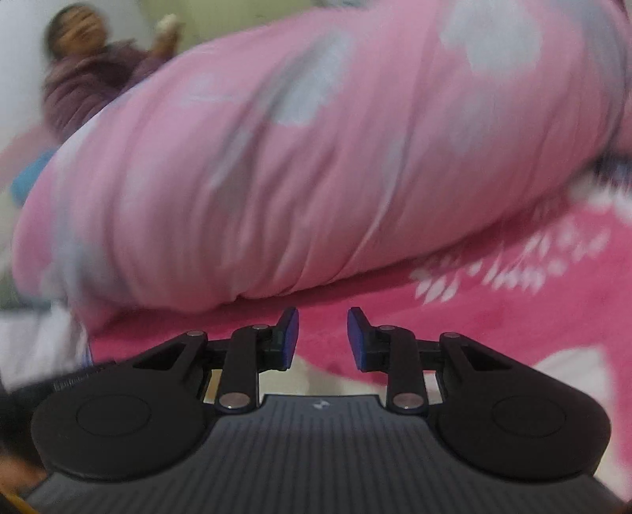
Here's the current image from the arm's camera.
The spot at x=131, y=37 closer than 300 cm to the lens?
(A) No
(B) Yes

(B) Yes

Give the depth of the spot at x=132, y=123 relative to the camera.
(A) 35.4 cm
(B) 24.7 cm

(B) 24.7 cm

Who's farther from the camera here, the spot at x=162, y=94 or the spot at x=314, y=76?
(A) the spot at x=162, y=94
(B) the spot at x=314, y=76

(A) the spot at x=162, y=94

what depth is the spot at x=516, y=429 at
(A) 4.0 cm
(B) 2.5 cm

(A) 4.0 cm

